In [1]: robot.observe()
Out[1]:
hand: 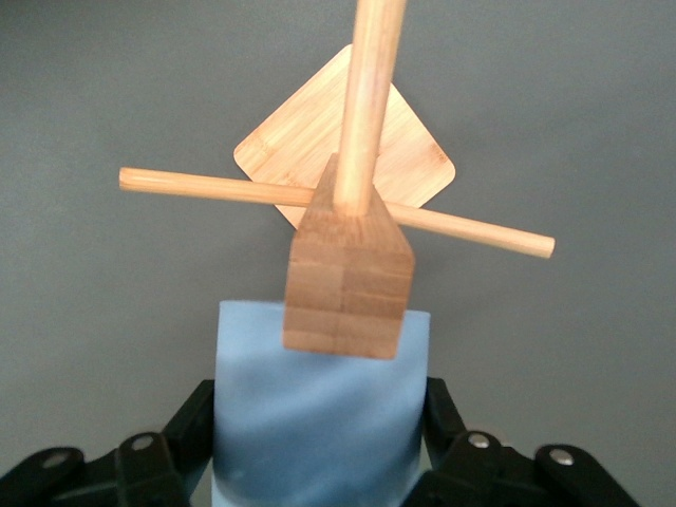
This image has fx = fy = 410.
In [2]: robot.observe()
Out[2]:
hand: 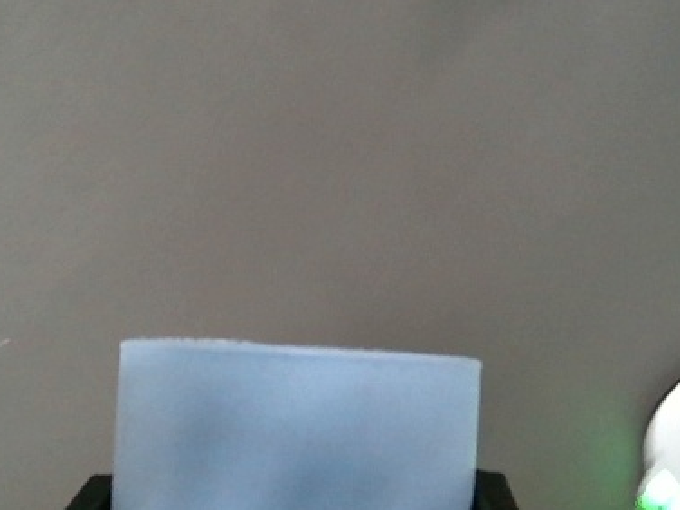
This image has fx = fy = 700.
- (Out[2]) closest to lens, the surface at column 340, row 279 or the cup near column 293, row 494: the cup near column 293, row 494
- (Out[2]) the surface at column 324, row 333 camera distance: 0.566m
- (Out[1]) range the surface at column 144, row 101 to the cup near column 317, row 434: 0.382m
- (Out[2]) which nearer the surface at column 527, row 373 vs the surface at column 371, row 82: the surface at column 371, row 82
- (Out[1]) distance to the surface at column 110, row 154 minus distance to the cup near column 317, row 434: 0.285m
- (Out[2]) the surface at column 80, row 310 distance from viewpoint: 0.551m
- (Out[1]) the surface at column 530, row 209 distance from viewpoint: 0.419m
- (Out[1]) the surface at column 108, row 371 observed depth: 0.472m
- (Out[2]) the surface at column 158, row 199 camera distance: 0.526m
